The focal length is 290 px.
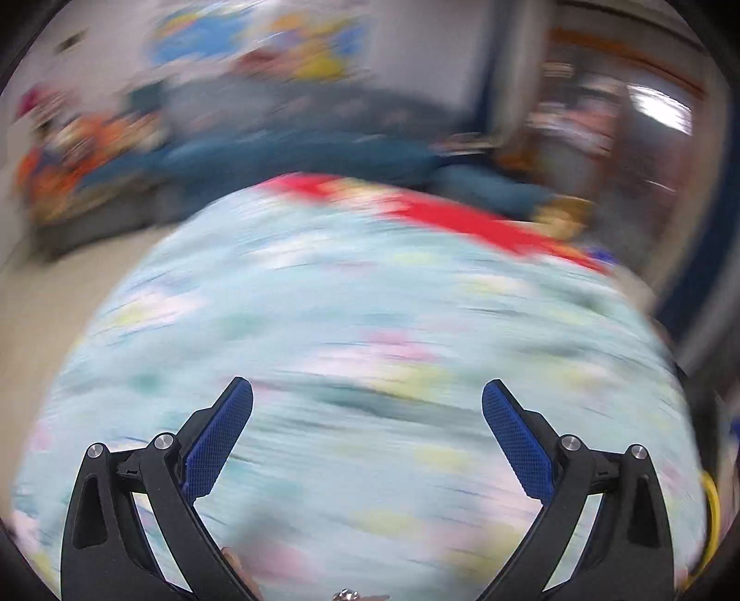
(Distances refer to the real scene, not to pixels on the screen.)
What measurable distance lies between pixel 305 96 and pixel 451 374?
2.357 m

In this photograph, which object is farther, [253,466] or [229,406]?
[253,466]

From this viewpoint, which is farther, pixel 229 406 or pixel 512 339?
pixel 512 339

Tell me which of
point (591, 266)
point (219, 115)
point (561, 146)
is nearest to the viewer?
point (591, 266)

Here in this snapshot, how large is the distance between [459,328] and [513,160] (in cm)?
266.3

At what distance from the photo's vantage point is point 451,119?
7.871ft

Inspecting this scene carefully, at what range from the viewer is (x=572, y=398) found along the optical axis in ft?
0.719

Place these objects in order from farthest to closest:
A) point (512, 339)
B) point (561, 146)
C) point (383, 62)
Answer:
point (383, 62) → point (561, 146) → point (512, 339)

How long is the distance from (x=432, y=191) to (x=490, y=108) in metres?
1.106

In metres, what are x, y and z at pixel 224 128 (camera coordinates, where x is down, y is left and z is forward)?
(-1.266, 1.036, 1.569)

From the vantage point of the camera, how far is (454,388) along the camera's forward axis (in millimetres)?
203

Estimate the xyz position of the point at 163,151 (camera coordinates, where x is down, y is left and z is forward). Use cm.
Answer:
(-90.3, 121.3, 117.3)

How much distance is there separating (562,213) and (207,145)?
1.792 metres

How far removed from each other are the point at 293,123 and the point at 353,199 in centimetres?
188.4

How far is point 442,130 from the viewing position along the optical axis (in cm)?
239.8

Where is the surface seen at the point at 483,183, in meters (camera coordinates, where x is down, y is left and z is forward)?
(-0.767, -0.732, 1.590)

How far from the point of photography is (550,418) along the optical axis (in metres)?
0.193

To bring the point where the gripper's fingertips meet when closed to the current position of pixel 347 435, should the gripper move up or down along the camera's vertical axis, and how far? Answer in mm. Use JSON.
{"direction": "down", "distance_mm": 53}

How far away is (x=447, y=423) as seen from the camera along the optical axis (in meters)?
0.188

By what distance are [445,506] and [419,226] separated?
1.123ft

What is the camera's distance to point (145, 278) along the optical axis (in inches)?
9.77

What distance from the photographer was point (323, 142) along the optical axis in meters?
1.553

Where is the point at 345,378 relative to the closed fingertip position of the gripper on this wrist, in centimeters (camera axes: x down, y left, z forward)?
(2.0, 1.7, 7.4)

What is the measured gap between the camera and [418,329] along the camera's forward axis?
0.261 meters

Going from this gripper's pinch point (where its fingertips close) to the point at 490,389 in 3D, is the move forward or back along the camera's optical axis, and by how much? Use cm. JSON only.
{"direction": "back", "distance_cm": 2.5}

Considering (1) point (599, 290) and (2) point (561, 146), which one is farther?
(2) point (561, 146)

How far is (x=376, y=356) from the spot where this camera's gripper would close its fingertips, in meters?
0.096
